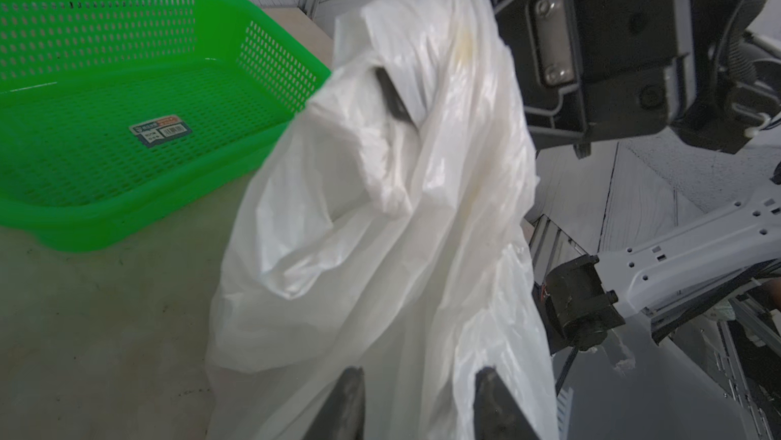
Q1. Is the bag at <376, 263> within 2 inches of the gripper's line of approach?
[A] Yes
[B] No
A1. [A] Yes

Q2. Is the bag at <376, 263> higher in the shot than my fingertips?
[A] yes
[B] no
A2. [A] yes

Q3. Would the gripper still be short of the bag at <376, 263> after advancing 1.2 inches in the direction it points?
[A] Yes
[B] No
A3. [B] No

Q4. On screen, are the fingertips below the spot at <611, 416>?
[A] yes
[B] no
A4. [B] no

